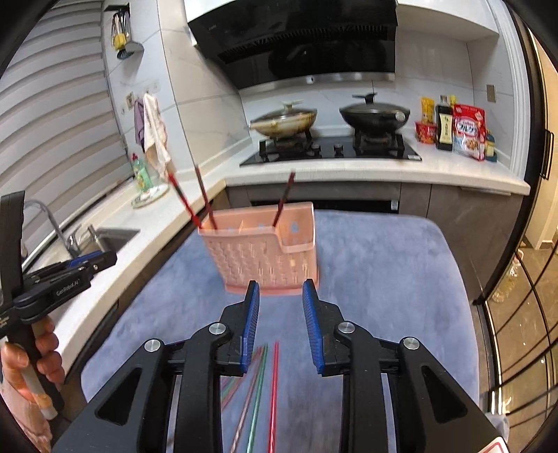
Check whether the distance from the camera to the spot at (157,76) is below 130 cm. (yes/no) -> Yes.
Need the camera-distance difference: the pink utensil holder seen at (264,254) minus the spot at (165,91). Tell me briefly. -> Close to -32.7 cm.
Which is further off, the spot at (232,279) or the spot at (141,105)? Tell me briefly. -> The spot at (141,105) is the farther one.
